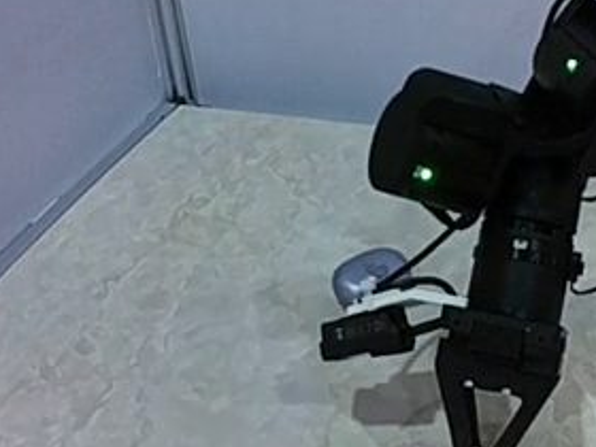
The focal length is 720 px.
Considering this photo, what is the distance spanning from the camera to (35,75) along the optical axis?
71.1cm

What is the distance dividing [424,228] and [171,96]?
0.452m

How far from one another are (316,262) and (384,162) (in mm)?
246

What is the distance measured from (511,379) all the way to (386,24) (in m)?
0.513

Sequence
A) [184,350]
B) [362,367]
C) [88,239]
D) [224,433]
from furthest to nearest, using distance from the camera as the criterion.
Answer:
[88,239] → [184,350] → [362,367] → [224,433]

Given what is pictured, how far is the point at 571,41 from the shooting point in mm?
364

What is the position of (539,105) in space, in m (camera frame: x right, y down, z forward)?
(0.134, -0.066, 0.385)

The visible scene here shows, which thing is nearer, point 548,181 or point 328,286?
point 548,181

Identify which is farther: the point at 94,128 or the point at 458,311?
the point at 94,128

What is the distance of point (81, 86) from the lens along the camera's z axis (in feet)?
2.562

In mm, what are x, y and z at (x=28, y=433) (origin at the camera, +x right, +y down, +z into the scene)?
(-201, 155, 500)

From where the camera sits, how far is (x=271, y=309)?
57.8 centimetres

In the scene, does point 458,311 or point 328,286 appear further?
point 328,286

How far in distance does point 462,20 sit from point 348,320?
442 millimetres

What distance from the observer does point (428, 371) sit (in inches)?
19.83

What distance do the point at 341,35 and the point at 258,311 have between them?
379 mm

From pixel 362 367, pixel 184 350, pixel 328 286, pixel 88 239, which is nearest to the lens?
pixel 362 367

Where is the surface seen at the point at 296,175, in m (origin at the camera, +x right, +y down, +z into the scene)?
(-0.001, -0.048, 0.729)

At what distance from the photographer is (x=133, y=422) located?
0.501 metres

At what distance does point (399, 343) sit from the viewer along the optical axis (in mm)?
418

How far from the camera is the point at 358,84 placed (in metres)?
0.844

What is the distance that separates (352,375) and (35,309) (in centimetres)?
28.8

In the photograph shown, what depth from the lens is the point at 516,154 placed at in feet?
1.255
